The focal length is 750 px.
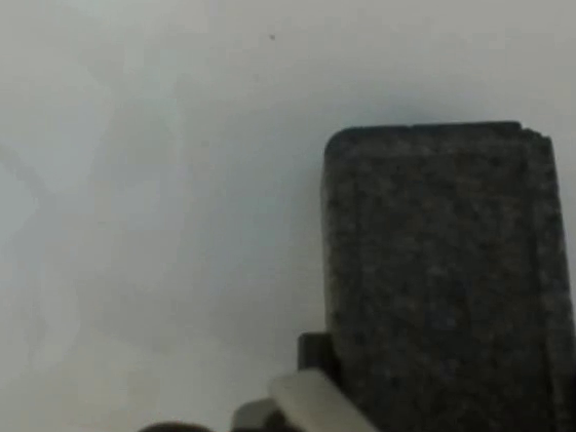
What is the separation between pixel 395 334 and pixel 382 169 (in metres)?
0.03

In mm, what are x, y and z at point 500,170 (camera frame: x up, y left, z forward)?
(9, -44, 156)

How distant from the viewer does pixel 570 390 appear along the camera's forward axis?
142 mm

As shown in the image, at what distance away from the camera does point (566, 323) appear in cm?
14.7

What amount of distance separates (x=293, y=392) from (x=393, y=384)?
0.03 metres

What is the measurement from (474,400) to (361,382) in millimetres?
22

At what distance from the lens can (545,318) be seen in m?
0.15

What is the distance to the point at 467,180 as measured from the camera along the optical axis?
0.15m

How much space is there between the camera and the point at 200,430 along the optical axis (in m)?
0.11

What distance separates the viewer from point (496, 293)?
14.8 cm

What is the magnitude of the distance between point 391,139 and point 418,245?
0.077ft

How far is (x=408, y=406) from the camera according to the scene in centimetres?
14.2

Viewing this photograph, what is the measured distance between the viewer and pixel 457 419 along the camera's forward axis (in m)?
0.14

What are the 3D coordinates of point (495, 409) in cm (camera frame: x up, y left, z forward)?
(-3.7, -4.0, 14.1)

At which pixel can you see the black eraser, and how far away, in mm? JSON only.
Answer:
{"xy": [438, 240], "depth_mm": 151}
